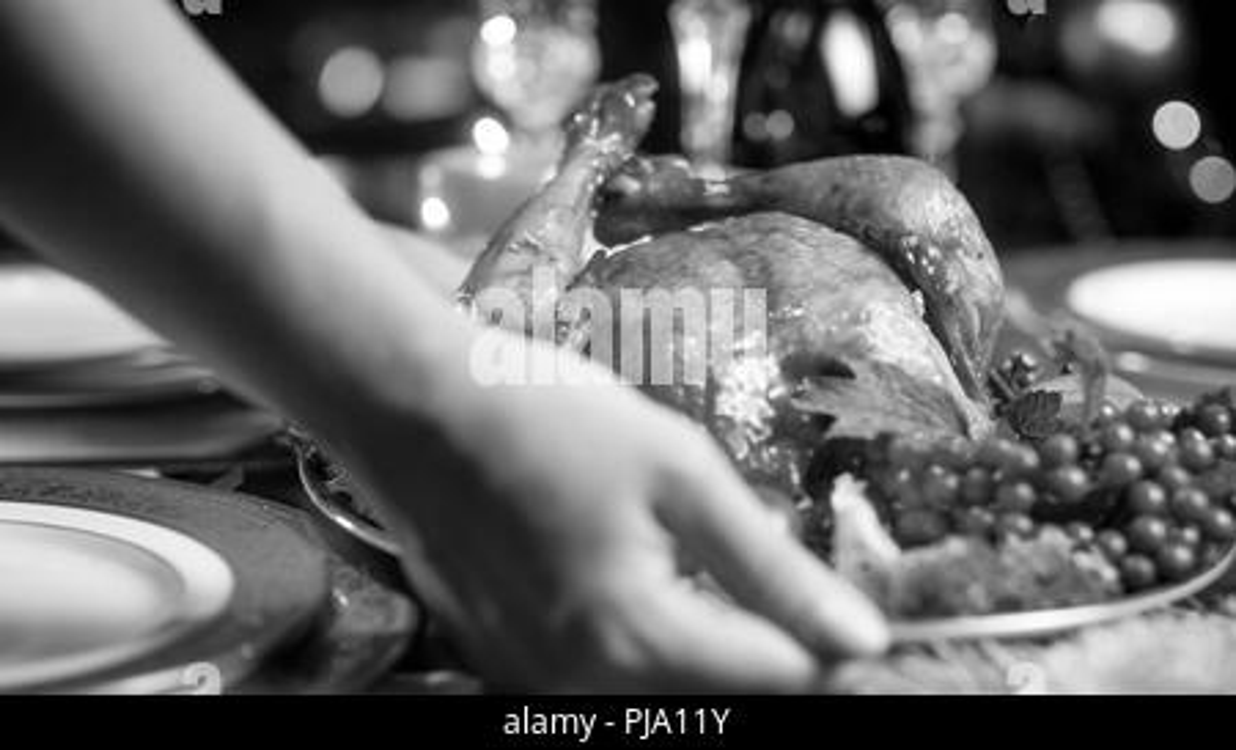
| depth to the roasted turkey (centimeters) | 106.3 |
| the roasted turkey near (773, 237) to the surface at (690, 248) straight line (centimeters) | 3.7 |
| nearest to cam (the surface at (690, 248)|the surface at (567, 421)) | surface at (567, 421) |
| the surface at (221, 300) observed depth (centimeters) | 75.9 |
